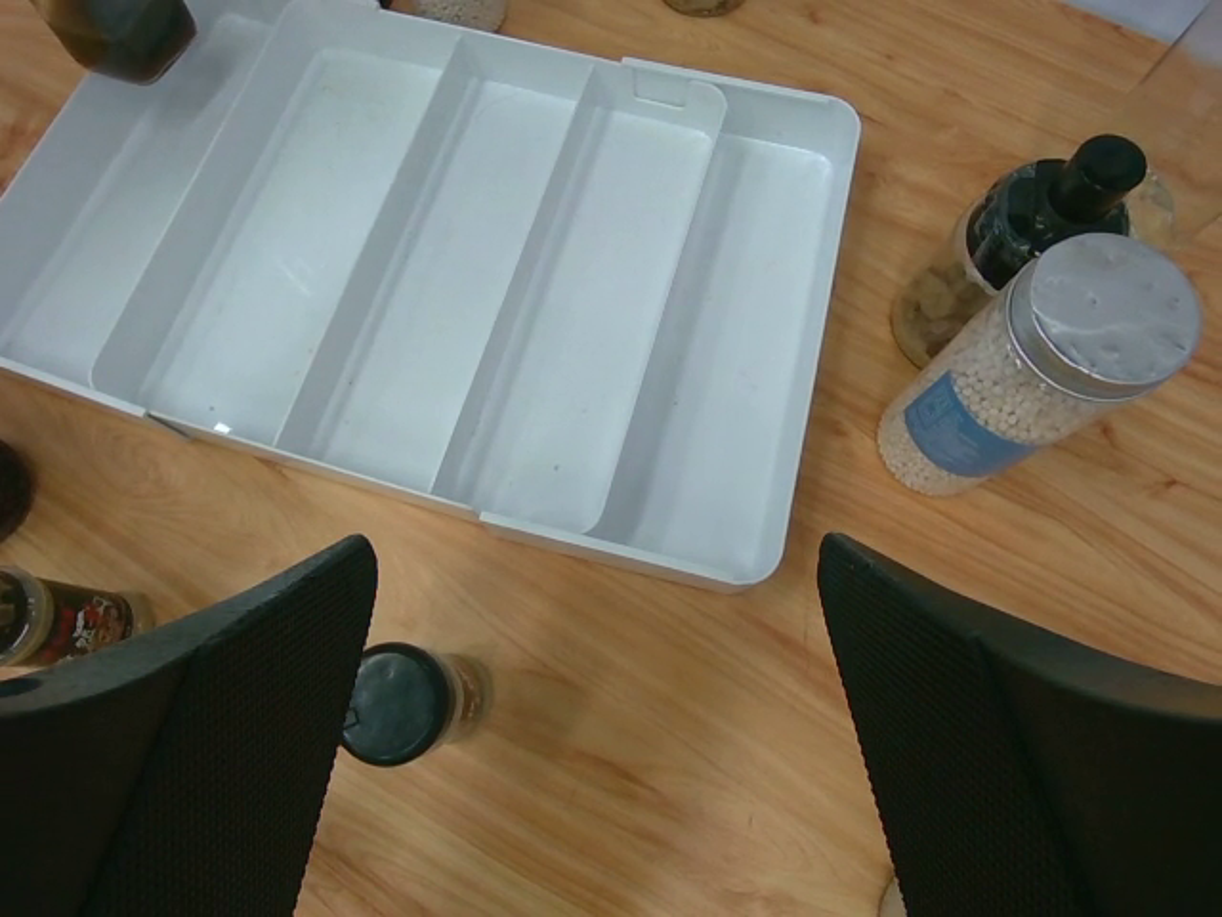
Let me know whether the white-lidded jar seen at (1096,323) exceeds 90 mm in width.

no

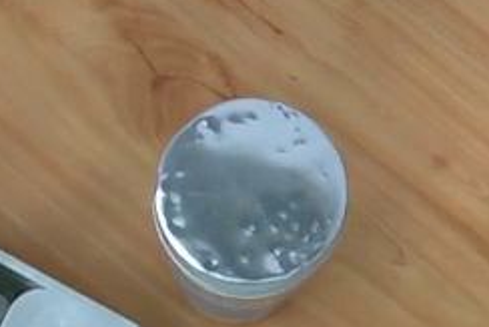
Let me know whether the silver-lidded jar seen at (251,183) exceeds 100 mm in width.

no

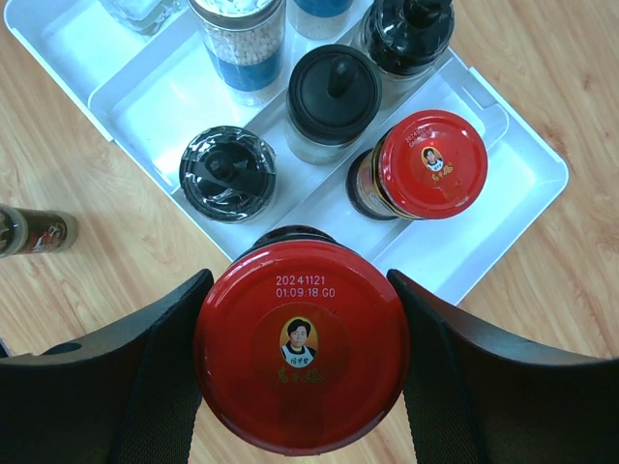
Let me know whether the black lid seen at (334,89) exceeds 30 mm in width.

yes

